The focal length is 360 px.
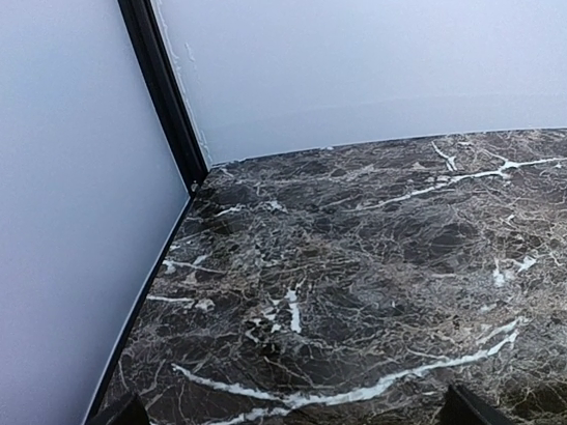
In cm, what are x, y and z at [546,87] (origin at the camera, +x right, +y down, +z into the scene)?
(35.3, -17.2, 36.8)

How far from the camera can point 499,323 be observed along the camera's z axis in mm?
189

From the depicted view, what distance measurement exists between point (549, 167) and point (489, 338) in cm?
23.5

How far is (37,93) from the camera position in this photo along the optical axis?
23.8 cm

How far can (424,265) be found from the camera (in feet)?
0.806

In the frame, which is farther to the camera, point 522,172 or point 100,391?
point 522,172

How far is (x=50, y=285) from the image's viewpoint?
234 mm

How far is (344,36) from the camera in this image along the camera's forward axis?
1.264 ft

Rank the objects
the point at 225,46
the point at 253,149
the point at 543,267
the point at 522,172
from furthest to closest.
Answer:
1. the point at 253,149
2. the point at 225,46
3. the point at 522,172
4. the point at 543,267

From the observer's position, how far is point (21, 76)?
21.8 centimetres

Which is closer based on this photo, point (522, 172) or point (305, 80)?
point (522, 172)

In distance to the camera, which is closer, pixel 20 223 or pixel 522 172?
pixel 20 223

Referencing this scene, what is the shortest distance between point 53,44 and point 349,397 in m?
0.366

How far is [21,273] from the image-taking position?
8.17 inches

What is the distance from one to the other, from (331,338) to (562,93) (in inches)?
17.93

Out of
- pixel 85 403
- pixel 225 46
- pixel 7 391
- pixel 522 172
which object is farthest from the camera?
pixel 225 46

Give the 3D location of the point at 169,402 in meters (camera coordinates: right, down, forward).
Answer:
(-0.074, 0.121, 0.198)

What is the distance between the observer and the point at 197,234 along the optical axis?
0.345 m

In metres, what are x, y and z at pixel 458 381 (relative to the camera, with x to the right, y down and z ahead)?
(0.099, 0.095, 0.168)

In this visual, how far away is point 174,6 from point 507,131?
44.7 centimetres

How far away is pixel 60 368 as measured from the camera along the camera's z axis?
0.223 metres

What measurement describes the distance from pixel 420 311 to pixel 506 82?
34.9 centimetres

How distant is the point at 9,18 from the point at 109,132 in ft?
0.529
